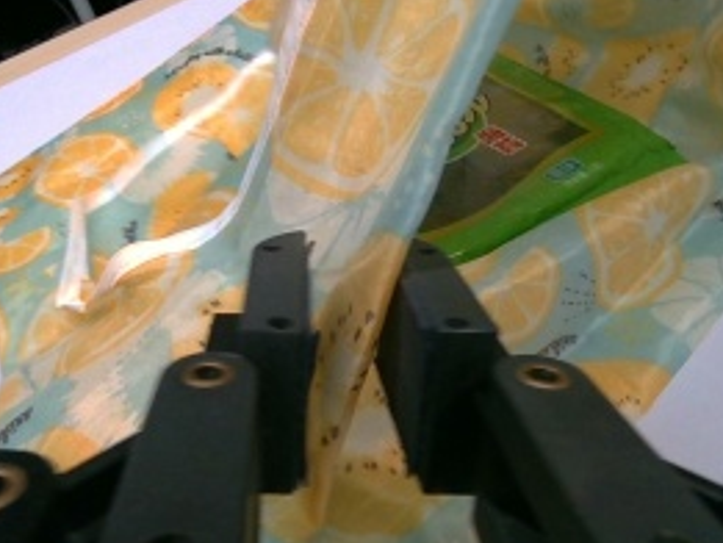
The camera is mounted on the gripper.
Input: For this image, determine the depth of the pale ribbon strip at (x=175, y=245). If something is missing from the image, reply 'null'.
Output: 0.22 m
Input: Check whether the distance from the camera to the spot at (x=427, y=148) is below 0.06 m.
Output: no
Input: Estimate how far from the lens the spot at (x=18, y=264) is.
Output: 0.23 m
